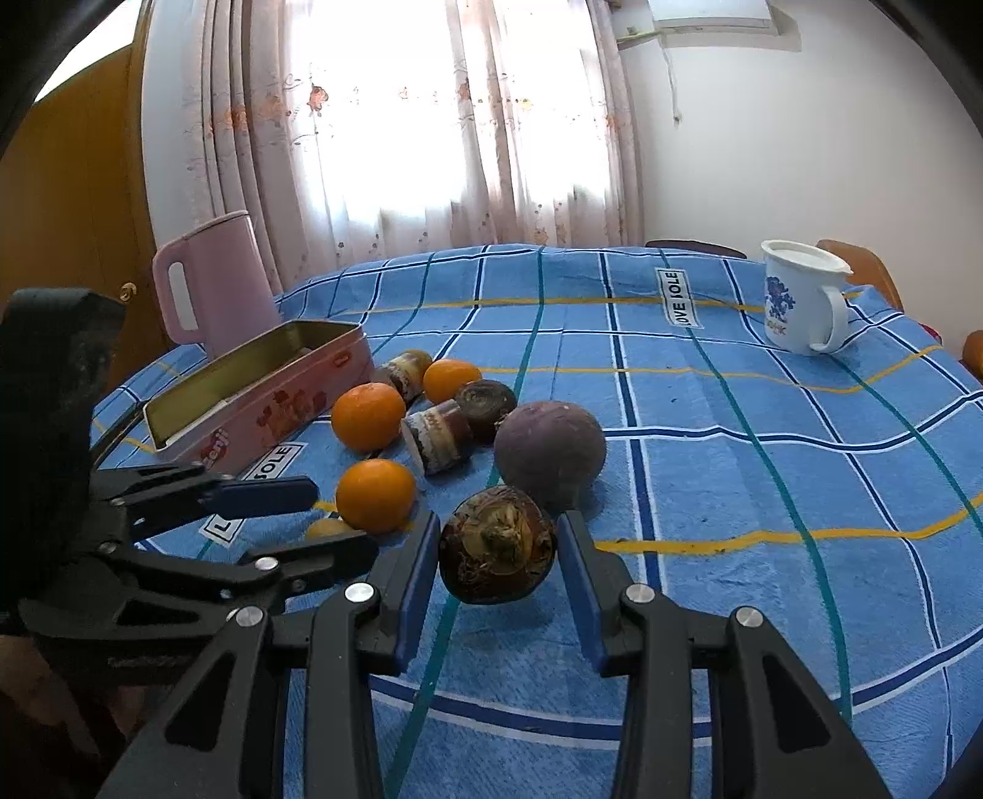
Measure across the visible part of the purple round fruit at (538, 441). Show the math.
Physical size ≈ 4.6 cm
Edge pixels: (504, 419), (595, 478)
Apparent size = √((595 - 504)² + (478 - 419)²) = 108 px
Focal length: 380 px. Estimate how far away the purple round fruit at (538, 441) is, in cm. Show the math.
Depth = focal length × physical size / apparent size = 380 × 4.6 / 108 = 16.2 cm
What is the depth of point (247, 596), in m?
0.08
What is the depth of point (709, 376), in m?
0.25
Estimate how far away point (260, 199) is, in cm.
82.8
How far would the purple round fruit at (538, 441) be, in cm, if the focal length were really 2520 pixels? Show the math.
Depth = focal length × physical size / apparent size = 2520 × 4.6 / 108 = 107.3 cm
